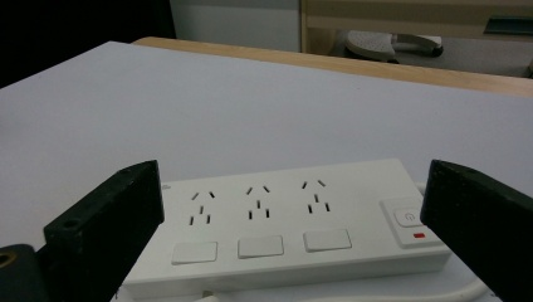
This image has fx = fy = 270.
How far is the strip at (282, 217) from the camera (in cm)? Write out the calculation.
Physical span ≈ 8.5 cm
Endpoints: (278, 172), (289, 283)
Span in pixels = √((289 − 278)² + (283 − 172)²) = 112 px
Distance from the camera = focal length × physical span ÷ span in pixels = 270 × 8.5 ÷ 112 = 20.5 cm
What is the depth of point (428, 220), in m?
0.092
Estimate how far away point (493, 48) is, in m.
1.631
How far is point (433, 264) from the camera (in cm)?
17.8
